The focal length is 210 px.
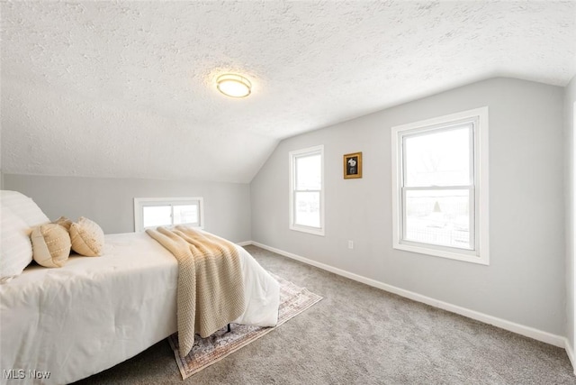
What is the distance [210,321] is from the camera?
5.21ft

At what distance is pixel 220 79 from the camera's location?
6.04 ft

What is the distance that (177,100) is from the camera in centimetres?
229

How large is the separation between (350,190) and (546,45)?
80.5 inches

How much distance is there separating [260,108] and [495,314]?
3211 mm

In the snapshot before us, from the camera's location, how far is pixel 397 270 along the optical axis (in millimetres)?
2525

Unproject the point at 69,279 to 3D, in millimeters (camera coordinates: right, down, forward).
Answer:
(-1286, 514, 1218)

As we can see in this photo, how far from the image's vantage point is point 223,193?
4.49m

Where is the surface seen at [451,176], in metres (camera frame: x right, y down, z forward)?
(1.75, -0.17, 2.22)

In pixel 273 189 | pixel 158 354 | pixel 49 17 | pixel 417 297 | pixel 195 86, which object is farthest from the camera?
pixel 273 189

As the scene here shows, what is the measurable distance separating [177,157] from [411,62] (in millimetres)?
3369

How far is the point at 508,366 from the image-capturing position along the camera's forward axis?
149cm

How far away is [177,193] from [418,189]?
3.92m

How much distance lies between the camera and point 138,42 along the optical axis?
1423mm

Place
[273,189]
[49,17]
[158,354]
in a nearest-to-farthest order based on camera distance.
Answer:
[49,17] → [158,354] → [273,189]

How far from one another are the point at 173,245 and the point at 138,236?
35.6 inches

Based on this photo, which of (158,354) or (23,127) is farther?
(23,127)

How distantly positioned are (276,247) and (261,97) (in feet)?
9.48

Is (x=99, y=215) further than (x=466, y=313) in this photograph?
Yes

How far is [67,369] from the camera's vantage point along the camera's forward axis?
3.87 feet

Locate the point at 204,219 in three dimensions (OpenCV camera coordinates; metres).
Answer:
(-1.69, 0.55, 4.19)

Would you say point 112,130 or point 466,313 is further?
point 112,130

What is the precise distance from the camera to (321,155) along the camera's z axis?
339 centimetres
